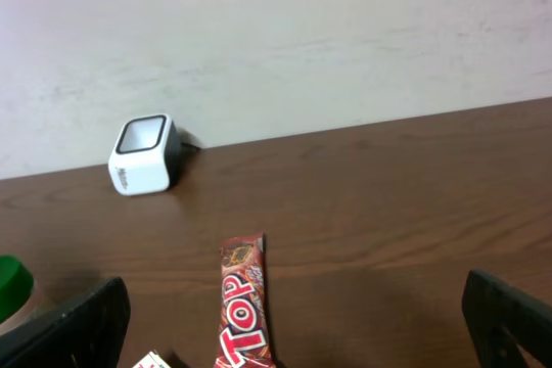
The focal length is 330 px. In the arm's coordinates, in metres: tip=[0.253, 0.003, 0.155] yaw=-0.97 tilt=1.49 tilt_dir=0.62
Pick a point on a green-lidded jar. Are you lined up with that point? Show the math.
Green-lidded jar: pixel (6, 301)
Spot straight below the gripper: below the picture
Gap right in the picture ~ -0.234 m
Gap up in the picture ~ 0.105 m
Picture right, in the arm's axes = (cos(yaw), sin(yaw)) = (cos(-0.97), sin(-0.97)) = (0.565, -0.825)
Picture up, in the arm's axes = (-sin(yaw), cos(yaw)) = (0.825, 0.565)
Move = gap right * picture right + gap up * picture up = -0.234 * (0.565, -0.825) + 0.105 * (0.825, 0.565) = (-0.046, 0.252) m
New position = tip + move = (0.253, 0.003) + (-0.046, 0.252) = (0.207, 0.255) m
Length of the move = sqrt((-0.046)**2 + 0.252**2) = 0.256 m
Lined up (within 0.02 m)? 0.256 >= 0.02, so no
